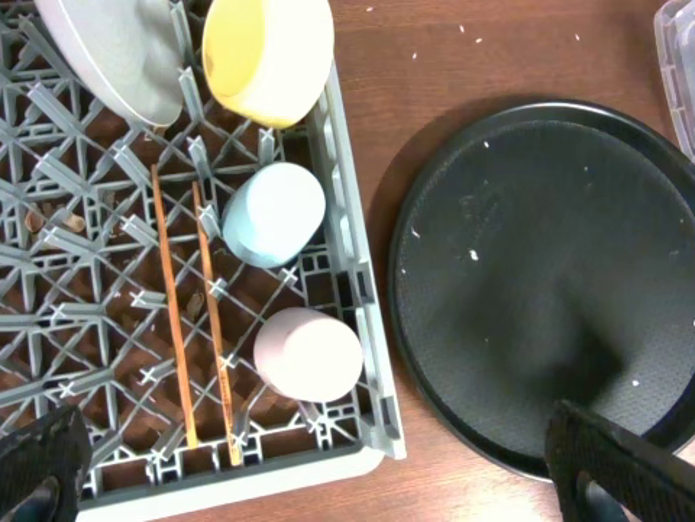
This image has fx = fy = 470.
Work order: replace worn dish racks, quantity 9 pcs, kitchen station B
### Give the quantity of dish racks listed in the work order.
9 pcs

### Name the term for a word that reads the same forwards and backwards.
A palindrome

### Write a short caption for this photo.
Pastel dishes and a pair of thin sticks sit in a gray rack beside a black tray.

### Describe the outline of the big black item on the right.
It is round, with a raised rim around its edge.

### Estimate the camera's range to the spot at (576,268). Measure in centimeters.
47.6 cm

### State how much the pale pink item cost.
The photo doesn't show its price, so I can't tell.

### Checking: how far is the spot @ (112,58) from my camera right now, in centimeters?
30.9 cm

